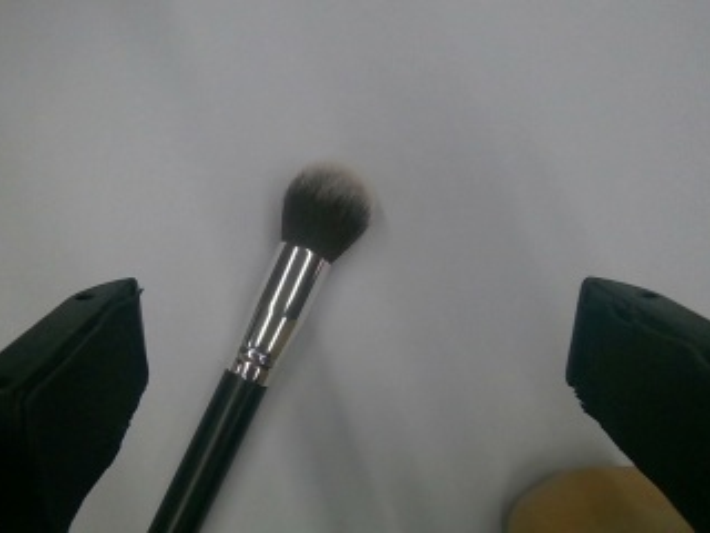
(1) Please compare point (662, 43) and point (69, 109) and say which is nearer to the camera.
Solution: point (69, 109)
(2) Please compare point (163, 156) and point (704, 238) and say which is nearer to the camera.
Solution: point (163, 156)
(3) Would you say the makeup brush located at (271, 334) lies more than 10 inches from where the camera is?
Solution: no
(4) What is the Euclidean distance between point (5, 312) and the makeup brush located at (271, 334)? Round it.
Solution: around 4 inches
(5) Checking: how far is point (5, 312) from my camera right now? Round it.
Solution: around 7 inches
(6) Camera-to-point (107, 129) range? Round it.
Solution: around 7 inches
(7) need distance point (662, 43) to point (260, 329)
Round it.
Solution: around 9 inches
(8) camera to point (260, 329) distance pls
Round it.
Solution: around 7 inches
